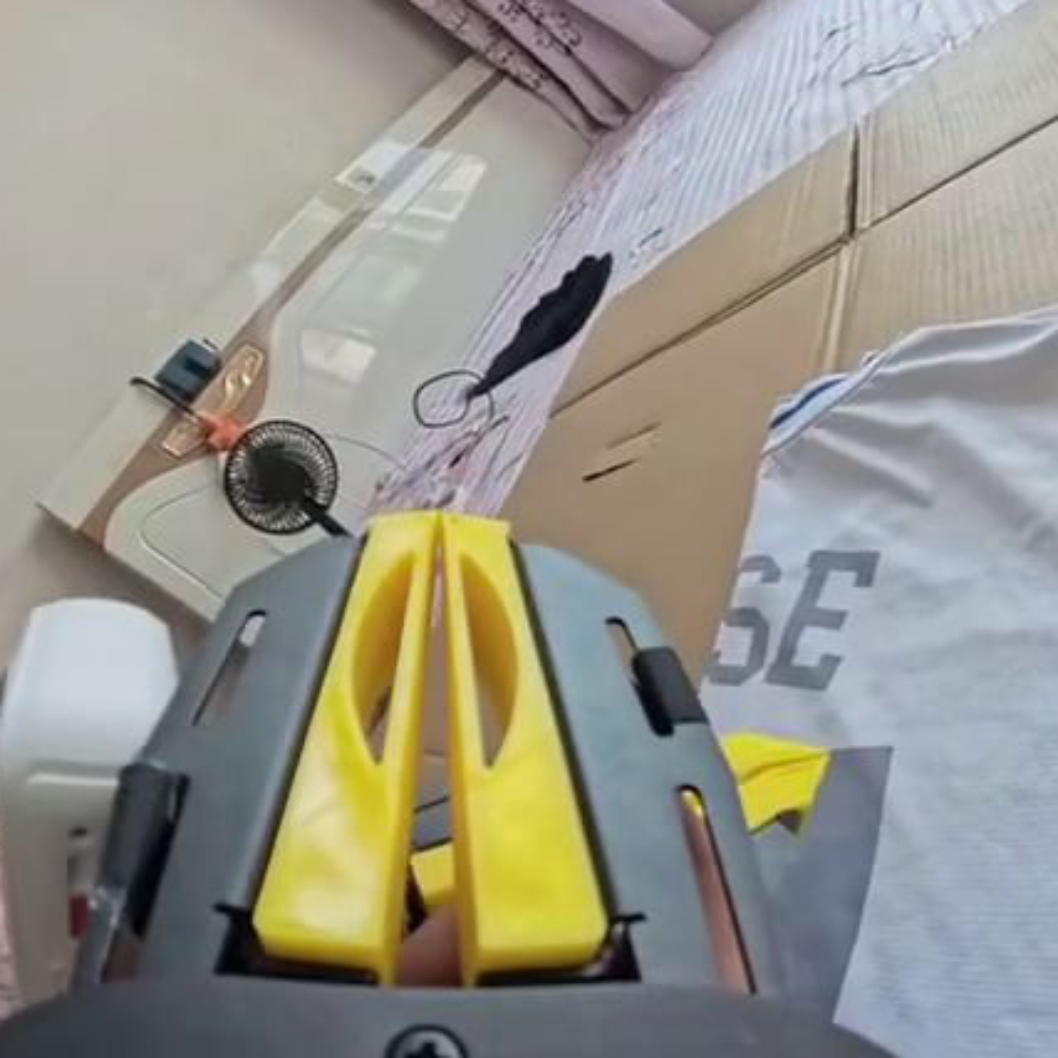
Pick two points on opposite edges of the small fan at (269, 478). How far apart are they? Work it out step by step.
True size ≈ 24.2 cm
Endpoints: (224, 478), (338, 478)
Size in the image = 338 - 224 = 114 px
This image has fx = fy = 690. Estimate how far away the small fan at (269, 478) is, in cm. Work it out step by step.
Distance from the camera = focal length * true size / size in the image = 690 * 24.2 / 114 = 146.5 cm
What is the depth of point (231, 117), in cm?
222.6
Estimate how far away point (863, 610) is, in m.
0.375
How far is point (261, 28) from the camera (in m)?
2.376
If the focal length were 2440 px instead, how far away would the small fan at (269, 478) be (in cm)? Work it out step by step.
Distance from the camera = focal length * true size / size in the image = 2440 * 24.2 / 114 = 518.0 cm
